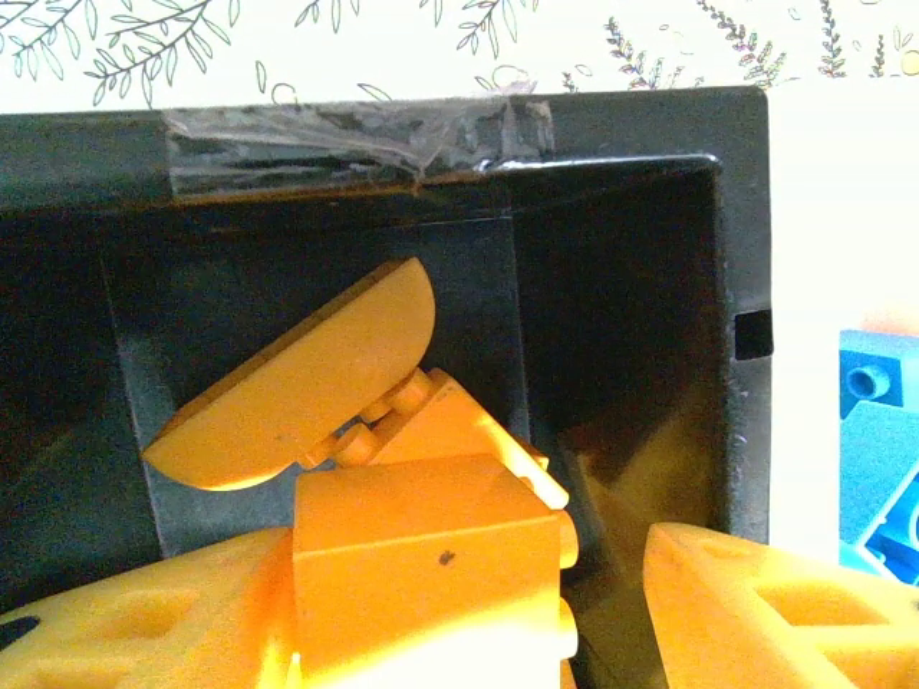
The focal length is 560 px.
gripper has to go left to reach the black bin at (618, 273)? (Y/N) N
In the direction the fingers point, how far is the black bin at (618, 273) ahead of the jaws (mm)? The black bin at (618, 273): 34 mm.
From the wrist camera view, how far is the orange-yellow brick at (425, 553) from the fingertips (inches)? Close to 0.6 in.
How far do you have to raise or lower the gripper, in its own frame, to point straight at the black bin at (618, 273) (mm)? It's 37 mm up in the gripper's frame.
